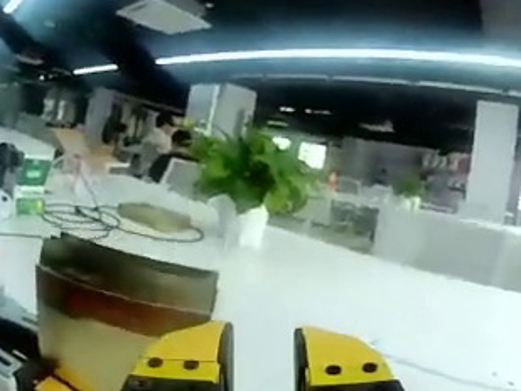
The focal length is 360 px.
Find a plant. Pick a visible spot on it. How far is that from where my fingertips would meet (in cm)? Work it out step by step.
Where the fingertips would meet: pixel (304, 302), depth ≈ 12.8 cm
Plant: pixel (245, 169), depth ≈ 90.2 cm
Ahead = object depth − fingertip depth = 90.2 − 12.8 = 77.4 cm
Right of the fingertips ≈ -8.6 cm
Down from the fingertips ≈ -2.2 cm
Straight-line distance = √(ahead² + right² + down²) = √(77.4² + (-8.6)² + (-2.2)²) = 77.9 cm
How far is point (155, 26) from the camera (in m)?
4.19
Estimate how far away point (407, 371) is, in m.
0.39
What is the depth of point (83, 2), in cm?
387.2
